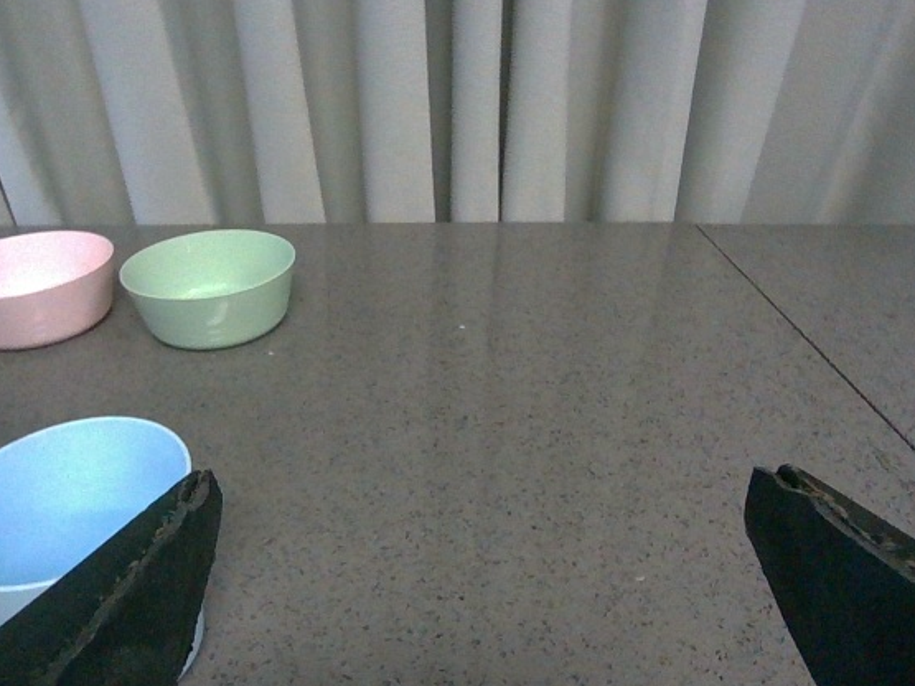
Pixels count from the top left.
width of the green bowl?
It's about 11.0 cm across.

Range to the green bowl?
Maybe 41.2 cm.

